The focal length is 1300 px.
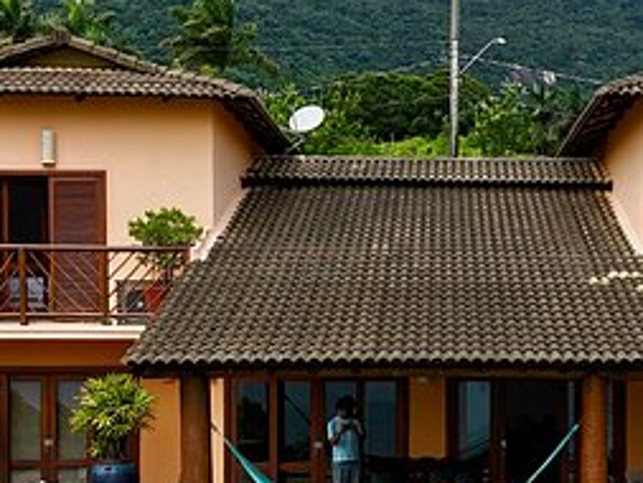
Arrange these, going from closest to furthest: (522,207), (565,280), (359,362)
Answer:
(359,362)
(565,280)
(522,207)

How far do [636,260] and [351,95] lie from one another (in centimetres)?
3816

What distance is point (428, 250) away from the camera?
17998mm

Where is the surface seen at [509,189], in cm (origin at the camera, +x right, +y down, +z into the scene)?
(301, -84, 2079)

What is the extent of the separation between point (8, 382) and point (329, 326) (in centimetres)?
562

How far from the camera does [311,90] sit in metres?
58.6

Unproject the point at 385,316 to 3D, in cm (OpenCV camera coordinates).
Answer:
(75, 88, 1530)

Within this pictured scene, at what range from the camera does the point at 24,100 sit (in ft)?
62.5

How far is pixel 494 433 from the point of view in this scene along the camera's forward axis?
1735cm

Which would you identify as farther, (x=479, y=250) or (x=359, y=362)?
(x=479, y=250)

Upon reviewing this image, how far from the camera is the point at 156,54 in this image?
59100 mm

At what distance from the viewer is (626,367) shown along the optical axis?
13.8m

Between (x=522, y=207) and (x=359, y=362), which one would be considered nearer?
(x=359, y=362)

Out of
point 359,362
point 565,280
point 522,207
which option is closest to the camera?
point 359,362

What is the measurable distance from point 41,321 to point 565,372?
7105 millimetres

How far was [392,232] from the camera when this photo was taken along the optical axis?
62.1ft

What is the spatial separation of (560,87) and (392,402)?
46.2 meters

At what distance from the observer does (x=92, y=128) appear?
62.2 feet

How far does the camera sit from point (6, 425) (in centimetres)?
1849

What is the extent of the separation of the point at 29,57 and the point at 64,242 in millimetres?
3157

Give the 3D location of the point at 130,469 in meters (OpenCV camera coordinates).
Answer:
(-2.49, 3.01, 17.50)

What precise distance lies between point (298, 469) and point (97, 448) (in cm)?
259
